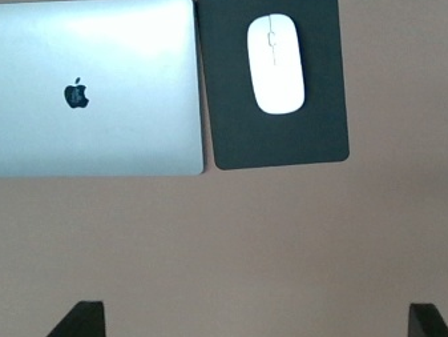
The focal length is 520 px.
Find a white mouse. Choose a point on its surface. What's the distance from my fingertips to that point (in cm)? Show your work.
Where the fingertips would meet: pixel (256, 330), depth ~ 16.4 cm
White mouse: pixel (271, 36), depth ~ 58.4 cm
Forward = object depth - fingertip depth = 58.4 - 16.4 = 42.0 cm
Right of the fingertips ~ -0.9 cm
Down from the fingertips ~ -17.3 cm
Distance = sqrt(forward**2 + right**2 + down**2) = sqrt(42.0**2 + (-0.9)**2 + (-17.3)**2) = 45.4 cm
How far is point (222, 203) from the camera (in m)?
0.637
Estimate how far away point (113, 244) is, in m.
0.656
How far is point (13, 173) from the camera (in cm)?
64.6
